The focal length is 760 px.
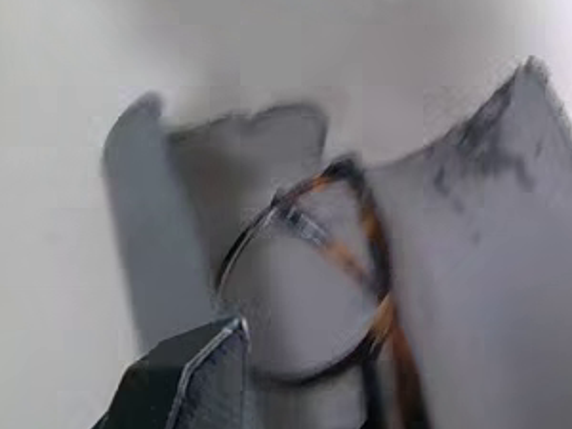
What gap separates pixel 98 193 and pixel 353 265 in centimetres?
7.0

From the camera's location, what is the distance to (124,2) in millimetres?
244

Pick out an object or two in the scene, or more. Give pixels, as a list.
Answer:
- open grey case [517,414]

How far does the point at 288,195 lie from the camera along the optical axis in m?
0.21

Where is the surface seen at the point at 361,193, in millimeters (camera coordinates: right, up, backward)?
(22, 6, -219)

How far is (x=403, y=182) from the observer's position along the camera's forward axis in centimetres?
22.3

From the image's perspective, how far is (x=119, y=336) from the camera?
0.18 m

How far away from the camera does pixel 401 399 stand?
18.2 cm

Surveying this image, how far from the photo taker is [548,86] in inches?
10.08

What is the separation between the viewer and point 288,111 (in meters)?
0.23

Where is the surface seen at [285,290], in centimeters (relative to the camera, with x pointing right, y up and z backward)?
(0.0, -2.0, -19.7)

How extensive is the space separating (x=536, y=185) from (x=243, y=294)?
0.327 ft

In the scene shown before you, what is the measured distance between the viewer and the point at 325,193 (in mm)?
217

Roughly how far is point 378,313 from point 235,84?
0.276 feet

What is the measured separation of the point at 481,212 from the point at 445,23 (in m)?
0.08
